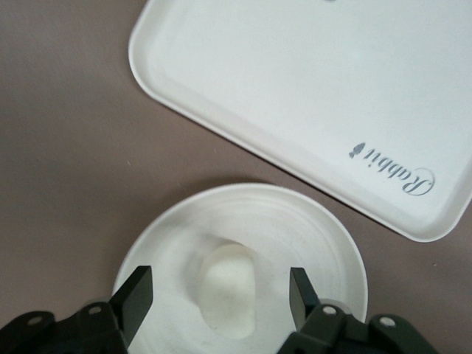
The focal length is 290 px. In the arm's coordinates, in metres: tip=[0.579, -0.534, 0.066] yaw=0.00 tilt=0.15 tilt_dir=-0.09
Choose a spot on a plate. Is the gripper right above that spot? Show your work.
Plate: at (285, 231)
Where the gripper would land: (215, 262)
Offset right in the image ≈ 0.059 m
Offset up in the image ≈ 0.013 m
Image right, in the arm's axes = (cos(yaw), sin(yaw)) = (cos(0.00), sin(0.00)) = (1.000, 0.000)
Image up, in the arm's axes = (-sin(yaw), cos(yaw)) = (0.000, 1.000)
Move = offset right × image right + offset up × image up = 0.059 × (1.000, 0.000) + 0.013 × (0.000, 1.000) = (0.059, 0.013) m
New position = tip + move = (0.579, -0.534) + (0.059, 0.013) = (0.638, -0.521) m
Length of the move = √(0.059² + 0.013²) = 0.060 m
Lined up (within 0.02 m)? 0.060 ≥ 0.02, so no
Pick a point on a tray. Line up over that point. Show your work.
Tray: at (346, 92)
Where the gripper would land: (215, 262)
Offset right in the image ≈ 0.112 m
Offset up in the image ≈ 0.124 m
Image right, in the arm's axes = (cos(yaw), sin(yaw)) = (cos(0.00), sin(0.00)) = (1.000, 0.000)
Image up, in the arm's axes = (-sin(yaw), cos(yaw)) = (0.000, 1.000)
Move = offset right × image right + offset up × image up = 0.112 × (1.000, 0.000) + 0.124 × (0.000, 1.000) = (0.112, 0.124) m
New position = tip + move = (0.579, -0.534) + (0.112, 0.124) = (0.691, -0.410) m
Length of the move = √(0.112² + 0.124²) = 0.167 m
Lined up before moving (within 0.02 m)? 0.167 ≥ 0.02, so no
